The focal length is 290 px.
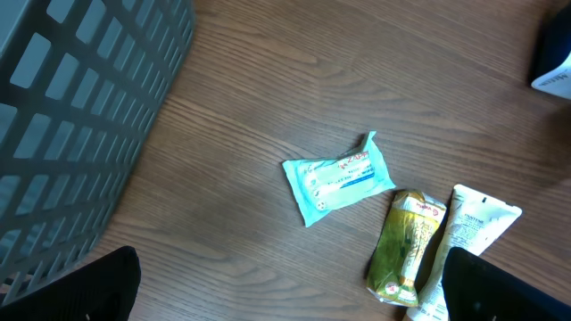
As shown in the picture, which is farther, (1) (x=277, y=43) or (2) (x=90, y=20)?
(1) (x=277, y=43)

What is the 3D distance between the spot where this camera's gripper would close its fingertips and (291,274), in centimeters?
29.6

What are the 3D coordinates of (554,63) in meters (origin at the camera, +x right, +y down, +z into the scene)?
(0.350, -0.128, 0.375)

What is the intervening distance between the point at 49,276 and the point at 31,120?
0.170 meters

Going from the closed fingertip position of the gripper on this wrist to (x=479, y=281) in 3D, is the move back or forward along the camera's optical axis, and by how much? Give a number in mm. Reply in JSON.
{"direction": "back", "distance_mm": 22}

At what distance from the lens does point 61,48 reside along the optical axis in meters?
0.152

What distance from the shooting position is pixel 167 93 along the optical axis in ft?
1.152

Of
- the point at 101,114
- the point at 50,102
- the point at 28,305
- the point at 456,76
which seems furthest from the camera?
the point at 456,76

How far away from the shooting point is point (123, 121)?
26.6 centimetres

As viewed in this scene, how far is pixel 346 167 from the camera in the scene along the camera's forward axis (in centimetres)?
34.9

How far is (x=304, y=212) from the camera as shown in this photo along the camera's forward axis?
35.8cm

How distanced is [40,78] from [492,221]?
44.6 cm

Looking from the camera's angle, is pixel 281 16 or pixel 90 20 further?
pixel 281 16

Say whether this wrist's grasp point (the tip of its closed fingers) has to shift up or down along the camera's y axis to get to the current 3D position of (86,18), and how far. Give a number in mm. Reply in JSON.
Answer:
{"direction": "up", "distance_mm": 115}

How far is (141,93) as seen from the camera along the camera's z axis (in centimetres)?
27.8

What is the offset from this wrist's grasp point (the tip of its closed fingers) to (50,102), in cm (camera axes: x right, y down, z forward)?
(-13.3, -6.7, 6.7)

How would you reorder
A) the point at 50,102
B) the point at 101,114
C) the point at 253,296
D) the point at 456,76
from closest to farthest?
the point at 50,102 → the point at 101,114 → the point at 253,296 → the point at 456,76

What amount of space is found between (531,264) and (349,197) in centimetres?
28.8

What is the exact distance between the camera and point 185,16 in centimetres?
30.1

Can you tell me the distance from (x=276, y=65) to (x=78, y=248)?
0.304 meters

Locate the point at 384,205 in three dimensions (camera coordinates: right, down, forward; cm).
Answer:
(13.1, 5.9, 38.6)

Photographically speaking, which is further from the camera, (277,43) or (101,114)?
(277,43)

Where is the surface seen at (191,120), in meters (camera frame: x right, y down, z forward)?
(-0.121, -0.051, 0.368)

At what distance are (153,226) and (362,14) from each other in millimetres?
393

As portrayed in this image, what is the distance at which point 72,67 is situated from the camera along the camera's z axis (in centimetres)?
16.8

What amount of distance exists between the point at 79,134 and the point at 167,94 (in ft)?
0.534

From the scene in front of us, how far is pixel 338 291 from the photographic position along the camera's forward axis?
375mm
